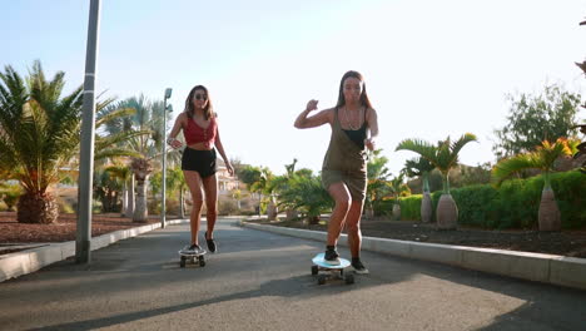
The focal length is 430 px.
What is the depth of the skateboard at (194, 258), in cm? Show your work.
Opposite edges: (179, 258), (205, 258)
Real size ≈ 34.4 cm
Size in pixels = 205 − 179 = 26 px
Distance = focal length × real size / size in pixels = 430 × 34.4 / 26 = 568.9 cm
